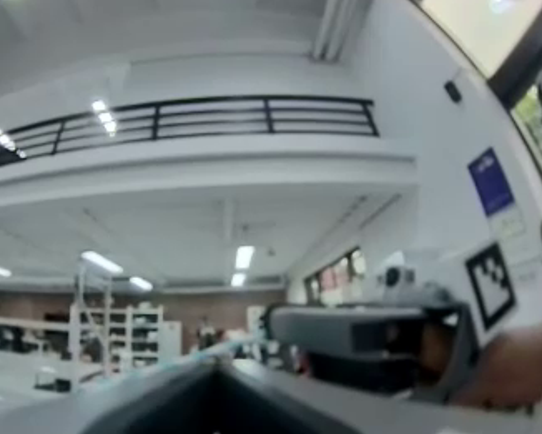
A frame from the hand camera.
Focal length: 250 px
Is the spot at pixel (320, 185) farther from the camera than the spot at pixel (318, 73), or is it the other way around? -> the spot at pixel (318, 73)
Any idea how far the spot at pixel (60, 92) is from the spot at pixel (25, 193)? Roughly is fine. -> 4.1 m
distance the spot at pixel (330, 200) and the spot at pixel (320, 185)
Roughly is fine. -> 1.1 m
Report the depth value at the spot at pixel (226, 37). Roughly is fine. -> 3.3 m
What is the depth separation between the spot at pixel (2, 215) and the spot at pixel (330, 200), the farther of the two? Roughly is fine. -> 1.6 m
Estimate the distance from the camera to the spot at pixel (60, 92). Roughly is fine. -> 4.1 m
The spot at pixel (318, 73) to the spot at pixel (2, 215), how far? Roughly is fine. -> 4.5 m
